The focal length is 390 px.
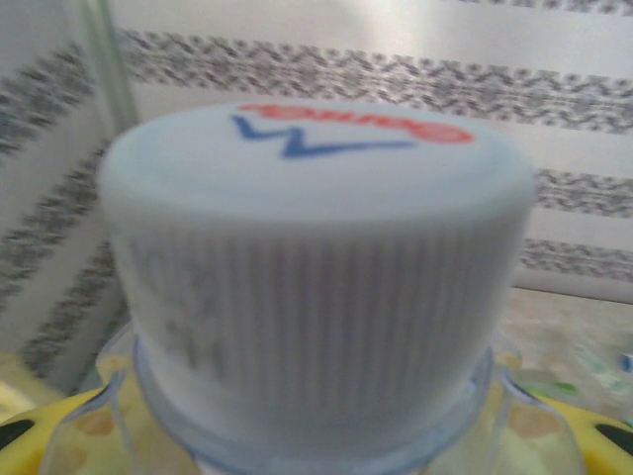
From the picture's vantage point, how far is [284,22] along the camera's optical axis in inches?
18.89

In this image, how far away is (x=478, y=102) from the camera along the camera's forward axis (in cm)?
51.4

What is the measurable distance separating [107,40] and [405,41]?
385 mm

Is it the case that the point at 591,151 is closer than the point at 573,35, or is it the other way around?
the point at 573,35

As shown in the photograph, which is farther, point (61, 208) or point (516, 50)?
point (61, 208)

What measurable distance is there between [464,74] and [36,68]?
506mm

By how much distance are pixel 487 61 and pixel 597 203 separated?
0.298m

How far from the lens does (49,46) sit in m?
0.442

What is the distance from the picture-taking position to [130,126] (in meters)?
0.590

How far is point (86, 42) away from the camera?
19.30 inches

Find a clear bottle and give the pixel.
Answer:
(316,450)

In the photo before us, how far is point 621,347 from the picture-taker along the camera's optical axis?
24.73 inches

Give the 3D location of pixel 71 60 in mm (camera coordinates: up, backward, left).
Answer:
(223, -478, 296)

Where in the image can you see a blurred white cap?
[316,277]

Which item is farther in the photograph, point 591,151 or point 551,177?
point 551,177

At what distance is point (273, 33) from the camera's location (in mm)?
490

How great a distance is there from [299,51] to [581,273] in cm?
61.3

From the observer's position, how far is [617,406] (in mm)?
530

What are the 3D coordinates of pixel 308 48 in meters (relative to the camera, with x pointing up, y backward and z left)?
(0.246, -0.497, 0.002)
